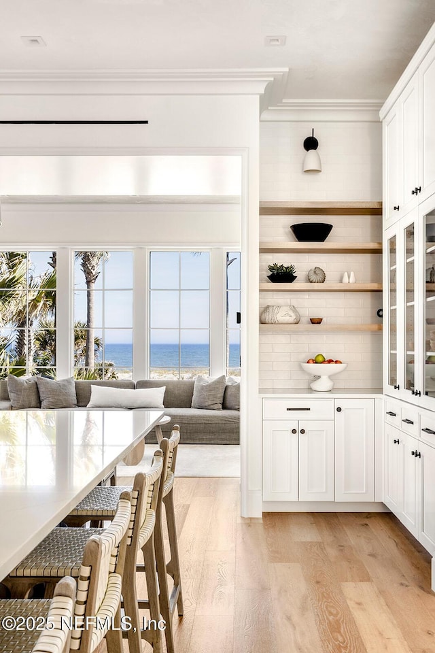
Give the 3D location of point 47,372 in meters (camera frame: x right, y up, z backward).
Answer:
(-2.32, -0.63, -7.40)

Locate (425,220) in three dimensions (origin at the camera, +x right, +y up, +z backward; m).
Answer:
(1.16, 0.59, -3.03)

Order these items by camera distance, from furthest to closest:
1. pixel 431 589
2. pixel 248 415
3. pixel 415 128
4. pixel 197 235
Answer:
pixel 197 235
pixel 248 415
pixel 415 128
pixel 431 589

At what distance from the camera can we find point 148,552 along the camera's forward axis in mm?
1855

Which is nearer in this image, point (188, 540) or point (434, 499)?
point (434, 499)

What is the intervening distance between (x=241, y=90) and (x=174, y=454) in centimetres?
271

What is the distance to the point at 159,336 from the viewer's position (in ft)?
24.2

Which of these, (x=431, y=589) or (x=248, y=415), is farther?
(x=248, y=415)

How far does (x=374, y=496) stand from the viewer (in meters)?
3.85

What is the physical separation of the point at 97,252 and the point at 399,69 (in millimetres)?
4755

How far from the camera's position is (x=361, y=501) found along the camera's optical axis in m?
3.87

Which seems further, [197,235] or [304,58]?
[197,235]

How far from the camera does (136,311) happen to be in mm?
7340

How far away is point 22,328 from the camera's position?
7402 mm

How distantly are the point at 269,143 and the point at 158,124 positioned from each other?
0.95 m

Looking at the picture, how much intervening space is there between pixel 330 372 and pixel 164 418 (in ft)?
5.05

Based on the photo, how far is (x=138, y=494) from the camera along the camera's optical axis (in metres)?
1.43

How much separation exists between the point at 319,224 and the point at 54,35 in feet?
7.22

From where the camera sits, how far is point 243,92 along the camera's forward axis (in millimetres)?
3826

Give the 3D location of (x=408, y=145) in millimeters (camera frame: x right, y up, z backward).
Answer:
(1170, 1107, -3320)

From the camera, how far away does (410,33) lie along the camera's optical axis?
3299 millimetres

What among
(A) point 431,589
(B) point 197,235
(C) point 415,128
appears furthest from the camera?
(B) point 197,235

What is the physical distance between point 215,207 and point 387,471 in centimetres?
449
